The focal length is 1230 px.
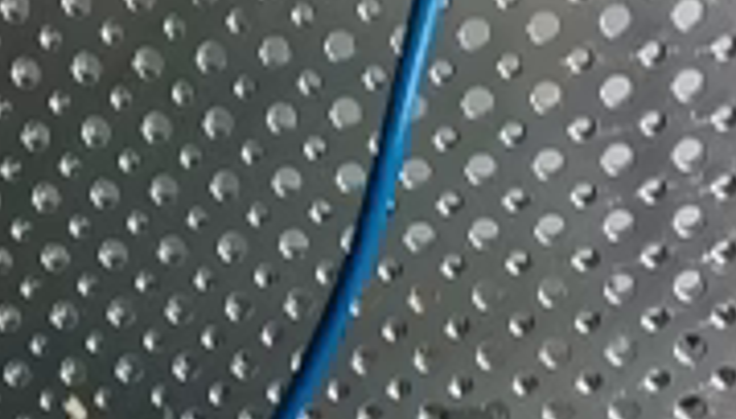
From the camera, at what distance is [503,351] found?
39.5 cm

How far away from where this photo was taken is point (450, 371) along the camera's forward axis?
0.40 m

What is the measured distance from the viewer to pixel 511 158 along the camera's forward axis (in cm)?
38.0

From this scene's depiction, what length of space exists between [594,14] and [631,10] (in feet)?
0.03

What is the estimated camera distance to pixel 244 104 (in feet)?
1.26

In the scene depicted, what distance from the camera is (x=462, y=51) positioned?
0.38m

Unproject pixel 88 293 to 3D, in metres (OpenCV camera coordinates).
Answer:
(-0.093, 0.028, 0.404)

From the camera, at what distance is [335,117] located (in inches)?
15.11

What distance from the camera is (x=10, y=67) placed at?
38.9 centimetres

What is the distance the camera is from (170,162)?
0.39 metres

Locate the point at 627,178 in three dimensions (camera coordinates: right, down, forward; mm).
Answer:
(77, -9, 379)

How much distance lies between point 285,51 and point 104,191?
0.07 m

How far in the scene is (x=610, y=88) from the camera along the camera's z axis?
0.38 meters

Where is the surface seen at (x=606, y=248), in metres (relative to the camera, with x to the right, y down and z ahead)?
(0.073, 0.012, 0.384)

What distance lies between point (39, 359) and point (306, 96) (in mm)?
129

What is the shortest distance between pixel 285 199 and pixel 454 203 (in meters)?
0.05

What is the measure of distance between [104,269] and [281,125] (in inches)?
2.99

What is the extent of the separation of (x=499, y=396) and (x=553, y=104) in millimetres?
94
